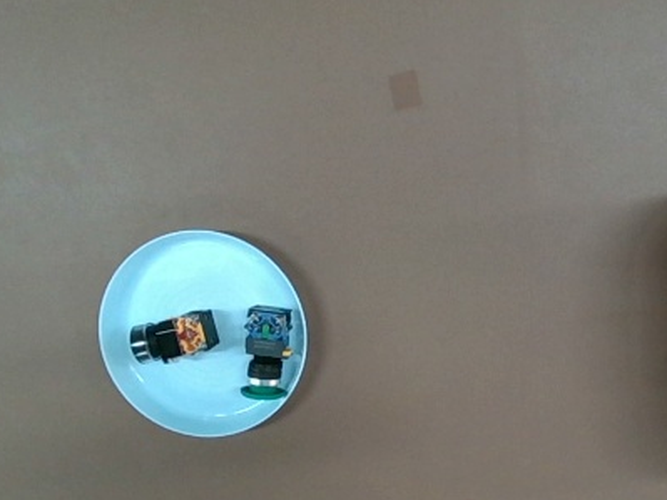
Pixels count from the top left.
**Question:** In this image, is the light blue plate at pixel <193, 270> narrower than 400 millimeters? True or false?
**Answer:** True

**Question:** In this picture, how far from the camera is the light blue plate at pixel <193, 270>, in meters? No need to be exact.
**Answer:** 0.57 meters

